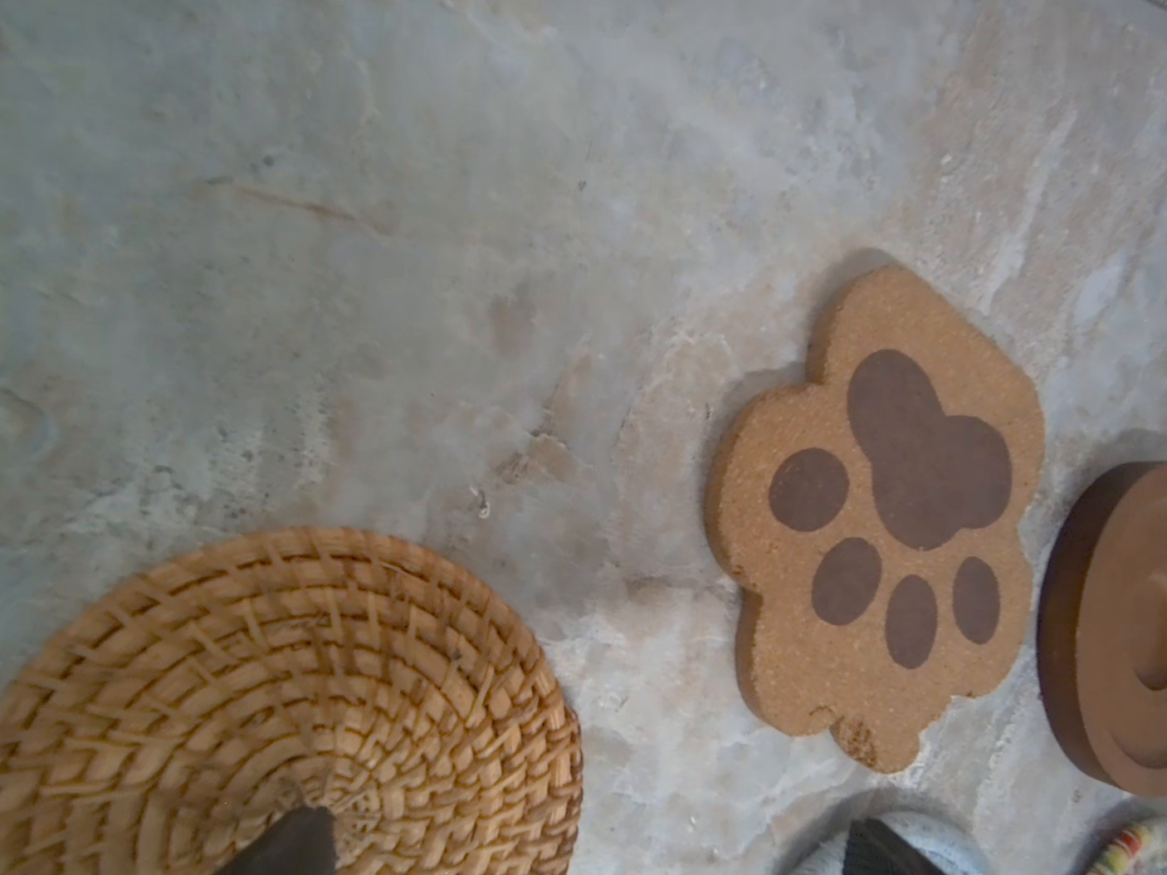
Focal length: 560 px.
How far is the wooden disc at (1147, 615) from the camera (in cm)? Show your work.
Real span ≈ 11.4 cm
Edges: (1147, 462), (1147, 794)
Span in pixels = 794 − 462 = 332 px
Depth = focal length × real span / span in pixels = 560 × 11.4 / 332 = 19.2 cm
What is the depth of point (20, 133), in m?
0.093
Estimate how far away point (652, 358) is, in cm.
13.7
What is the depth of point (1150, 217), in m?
0.212
